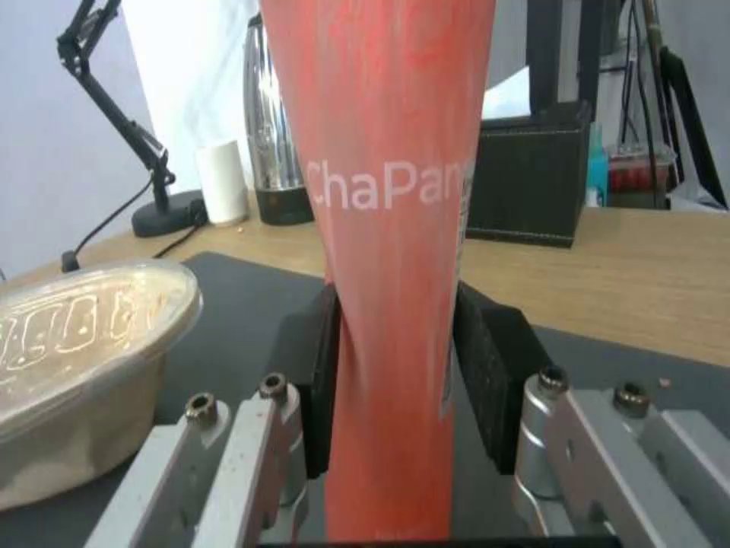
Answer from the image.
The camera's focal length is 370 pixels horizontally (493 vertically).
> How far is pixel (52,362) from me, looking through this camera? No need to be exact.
I'd say 0.26 metres.
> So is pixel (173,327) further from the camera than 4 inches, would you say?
yes
